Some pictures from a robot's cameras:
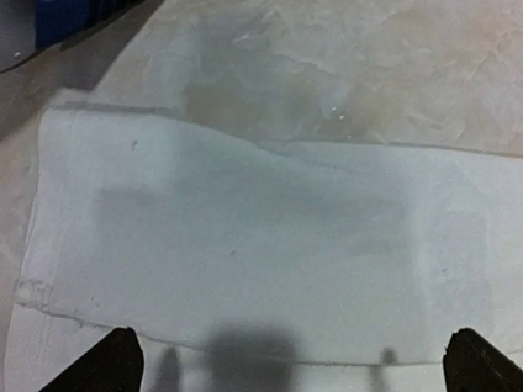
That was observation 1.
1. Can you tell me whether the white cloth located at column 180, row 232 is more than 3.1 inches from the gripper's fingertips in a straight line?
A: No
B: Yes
B
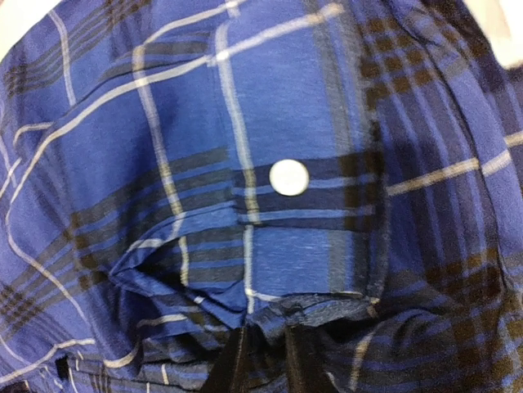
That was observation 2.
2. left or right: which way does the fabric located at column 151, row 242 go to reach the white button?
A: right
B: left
A
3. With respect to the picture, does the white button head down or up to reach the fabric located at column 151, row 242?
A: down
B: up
A
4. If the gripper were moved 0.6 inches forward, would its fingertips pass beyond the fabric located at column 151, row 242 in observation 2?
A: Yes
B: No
B
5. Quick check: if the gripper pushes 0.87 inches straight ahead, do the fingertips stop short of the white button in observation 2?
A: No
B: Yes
B
